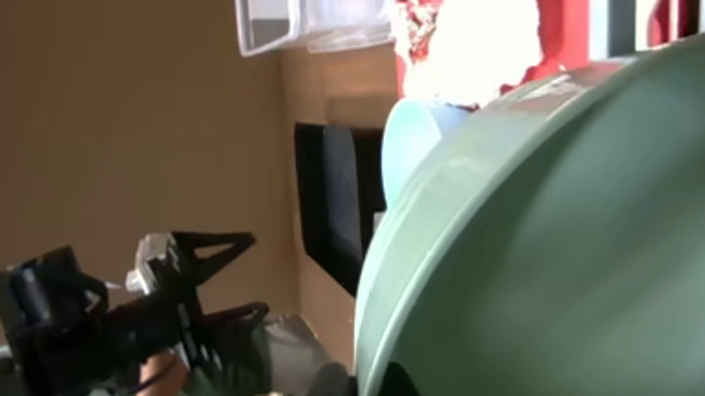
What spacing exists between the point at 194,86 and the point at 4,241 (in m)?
0.385

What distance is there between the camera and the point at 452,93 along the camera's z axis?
0.415 metres

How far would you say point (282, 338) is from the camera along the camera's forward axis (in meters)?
1.231

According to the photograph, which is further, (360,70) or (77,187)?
(77,187)

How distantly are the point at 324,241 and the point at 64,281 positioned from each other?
38.2 centimetres

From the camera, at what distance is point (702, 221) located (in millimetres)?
126

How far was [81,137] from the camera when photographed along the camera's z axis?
954 mm

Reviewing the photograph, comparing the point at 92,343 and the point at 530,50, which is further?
the point at 92,343

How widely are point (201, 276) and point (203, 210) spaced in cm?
52.2

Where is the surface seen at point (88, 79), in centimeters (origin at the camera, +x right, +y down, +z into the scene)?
(-42.0, -19.0, 94.5)

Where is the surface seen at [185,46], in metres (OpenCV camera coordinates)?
(-0.279, -0.255, 0.989)

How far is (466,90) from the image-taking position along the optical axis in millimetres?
400

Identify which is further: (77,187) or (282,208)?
(282,208)

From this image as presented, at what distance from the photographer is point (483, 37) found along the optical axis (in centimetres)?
37.3

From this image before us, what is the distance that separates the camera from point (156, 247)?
0.612 meters

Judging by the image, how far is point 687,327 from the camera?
137 mm

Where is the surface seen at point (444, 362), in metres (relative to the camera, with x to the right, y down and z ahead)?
(0.021, 0.036, 0.133)

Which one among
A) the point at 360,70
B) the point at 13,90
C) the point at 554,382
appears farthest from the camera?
the point at 13,90

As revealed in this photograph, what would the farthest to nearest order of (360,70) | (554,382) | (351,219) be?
(351,219)
(360,70)
(554,382)

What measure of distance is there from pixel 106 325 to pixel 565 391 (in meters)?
0.470

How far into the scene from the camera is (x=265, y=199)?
1075 millimetres

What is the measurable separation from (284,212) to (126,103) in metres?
0.327

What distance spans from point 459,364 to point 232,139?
0.944 m
